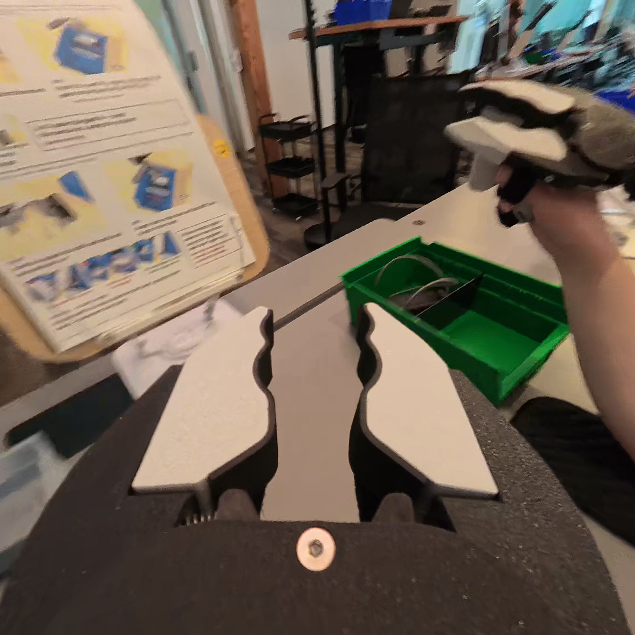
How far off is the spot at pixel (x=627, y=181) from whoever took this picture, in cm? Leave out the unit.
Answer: 25.4
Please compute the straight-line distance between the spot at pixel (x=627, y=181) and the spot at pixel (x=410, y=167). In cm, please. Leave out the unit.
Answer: 148.4
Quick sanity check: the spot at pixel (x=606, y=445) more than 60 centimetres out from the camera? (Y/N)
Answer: N
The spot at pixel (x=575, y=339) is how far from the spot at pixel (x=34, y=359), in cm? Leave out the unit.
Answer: 222.3
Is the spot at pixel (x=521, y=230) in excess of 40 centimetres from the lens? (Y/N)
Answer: Y
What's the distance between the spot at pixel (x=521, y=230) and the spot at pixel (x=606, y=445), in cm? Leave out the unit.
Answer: 68.8
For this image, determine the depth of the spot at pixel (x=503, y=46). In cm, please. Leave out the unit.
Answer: 365.9
